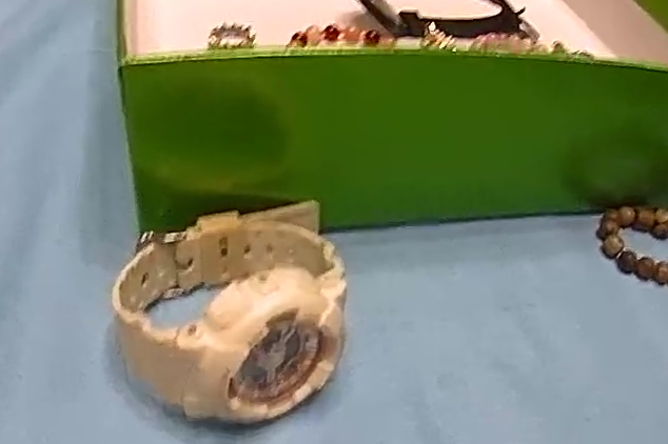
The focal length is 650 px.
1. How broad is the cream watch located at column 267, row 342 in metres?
Approximately 0.058m.
